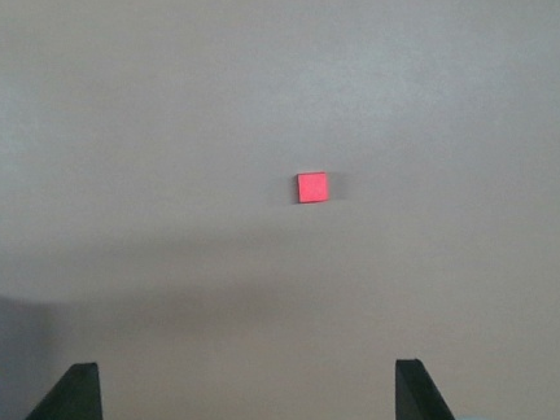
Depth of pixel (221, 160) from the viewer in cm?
66.6
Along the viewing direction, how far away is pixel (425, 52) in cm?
63.9
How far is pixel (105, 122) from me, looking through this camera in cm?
66.5
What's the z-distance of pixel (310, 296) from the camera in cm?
68.8
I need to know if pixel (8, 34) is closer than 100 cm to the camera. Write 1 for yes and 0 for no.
1
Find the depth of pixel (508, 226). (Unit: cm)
66.6
